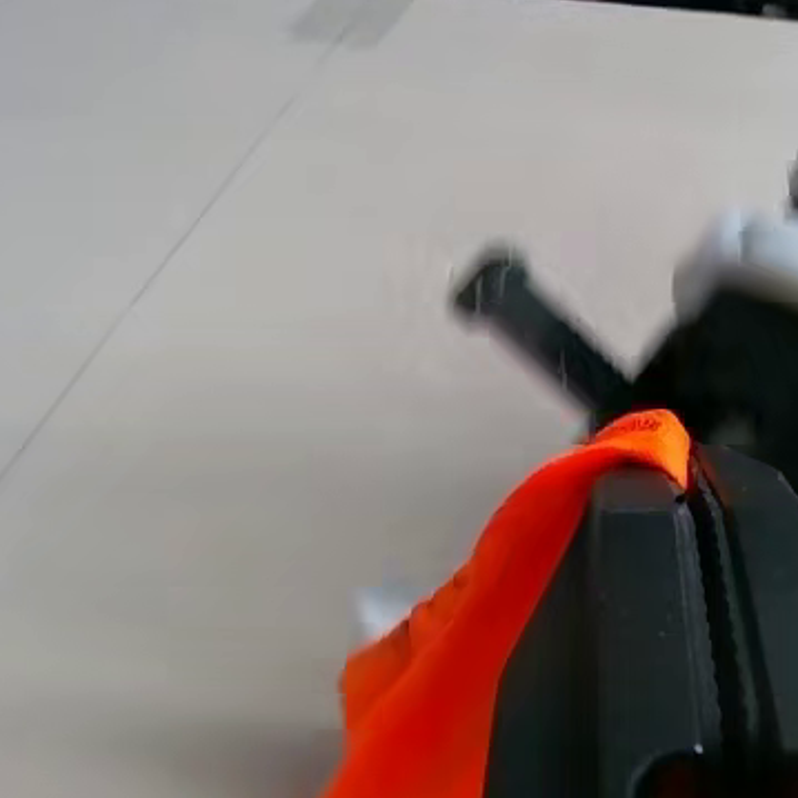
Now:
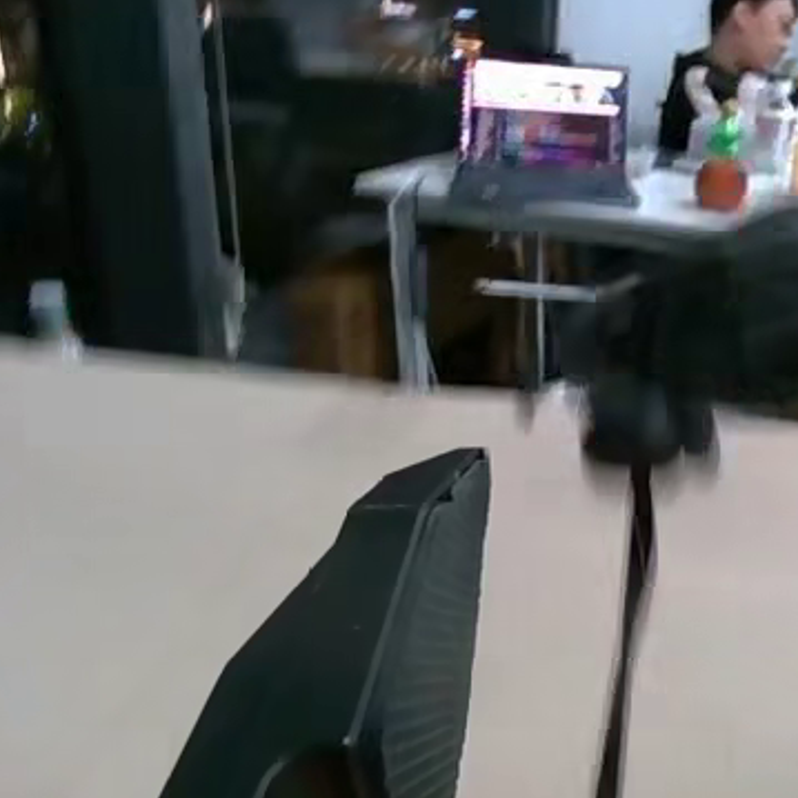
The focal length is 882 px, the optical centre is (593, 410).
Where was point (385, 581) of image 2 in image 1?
on the gripper
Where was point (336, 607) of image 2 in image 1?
on the gripper
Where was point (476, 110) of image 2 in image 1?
out of view
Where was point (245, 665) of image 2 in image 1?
on the gripper
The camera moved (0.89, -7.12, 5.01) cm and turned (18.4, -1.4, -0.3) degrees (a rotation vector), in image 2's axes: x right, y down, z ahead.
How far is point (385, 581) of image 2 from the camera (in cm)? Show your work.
Match in image 1: it moves with the camera, so can't triangulate
Depth ≈ 7.1 cm
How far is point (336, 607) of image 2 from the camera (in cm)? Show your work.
Match in image 1: it moves with the camera, so can't triangulate
Depth ≈ 6.9 cm
